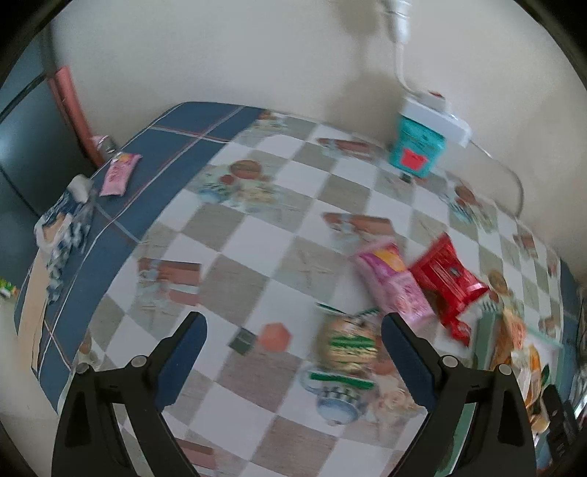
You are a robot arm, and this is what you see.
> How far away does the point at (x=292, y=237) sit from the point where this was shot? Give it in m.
Approximately 0.264 m
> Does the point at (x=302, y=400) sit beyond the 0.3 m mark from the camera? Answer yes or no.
No
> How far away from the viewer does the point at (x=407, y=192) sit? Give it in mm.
Approximately 313 mm
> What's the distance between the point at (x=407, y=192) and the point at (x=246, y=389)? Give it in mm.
Approximately 342 mm
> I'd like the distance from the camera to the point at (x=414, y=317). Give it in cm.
Approximately 19.0 cm
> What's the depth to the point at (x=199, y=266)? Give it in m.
Approximately 0.241 m
